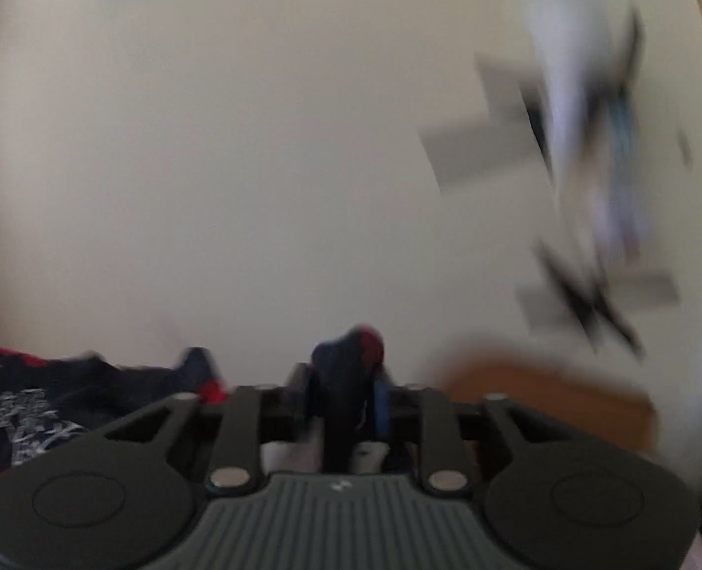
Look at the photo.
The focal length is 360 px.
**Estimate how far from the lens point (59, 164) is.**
I'd say 0.439 metres.

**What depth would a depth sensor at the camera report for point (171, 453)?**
It's roughly 0.061 metres from the lens.

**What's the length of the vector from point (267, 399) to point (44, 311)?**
It's about 0.724 metres.

